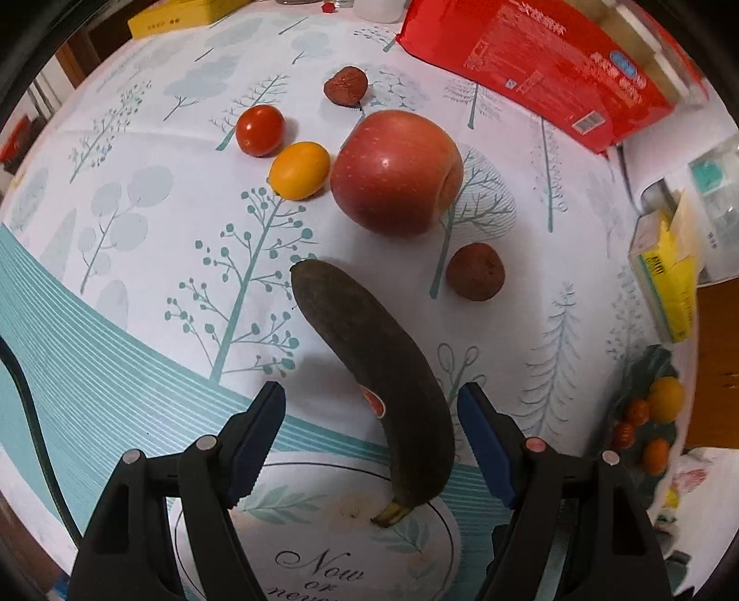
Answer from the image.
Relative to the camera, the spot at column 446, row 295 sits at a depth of 16.3 centimetres.
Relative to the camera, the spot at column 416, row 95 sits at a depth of 18.7 centimetres.
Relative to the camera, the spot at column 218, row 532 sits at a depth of 4.1 centimetres.
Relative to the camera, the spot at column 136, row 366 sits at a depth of 12.5 centimetres.
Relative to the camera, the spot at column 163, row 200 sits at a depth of 14.1 centimetres.
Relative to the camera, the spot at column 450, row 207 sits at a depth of 17.3 centimetres.
